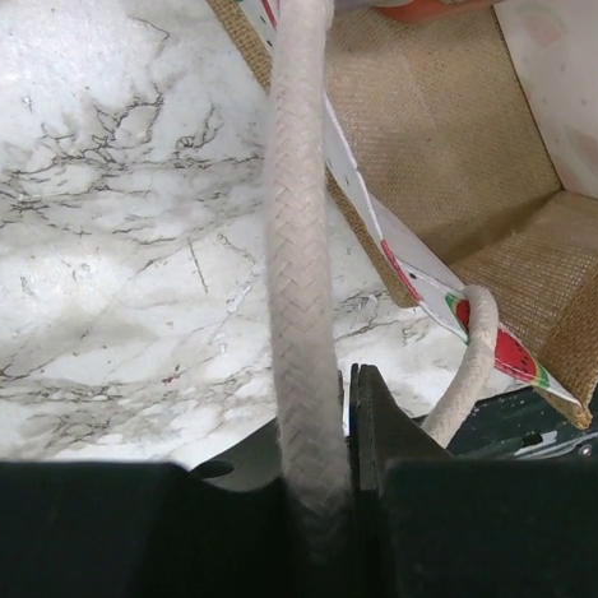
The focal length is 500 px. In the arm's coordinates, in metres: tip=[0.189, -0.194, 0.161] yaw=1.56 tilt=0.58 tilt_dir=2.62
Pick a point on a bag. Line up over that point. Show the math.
Bag: at (448, 191)
Going straight down, the gripper lands at: (275, 254)
Gap right in the picture: about 0.104 m
Gap up in the picture: about 0.029 m
Picture right, in the arm's axes = (cos(yaw), sin(yaw)) = (cos(1.56), sin(1.56)) = (0.011, 1.000)
Picture up, in the arm's axes = (-sin(yaw), cos(yaw)) = (-1.000, 0.011)
Move = gap right * picture right + gap up * picture up = 0.104 * (0.011, 1.000) + 0.029 * (-1.000, 0.011) = (-0.028, 0.104) m
Target = tip + move = (0.189, -0.194) + (-0.028, 0.104) = (0.161, -0.090) m
Length of the move = sqrt((-0.028)^2 + 0.104^2) = 0.108 m
Lined up to begin with (within 0.02 m)? 0.108 >= 0.02, so no
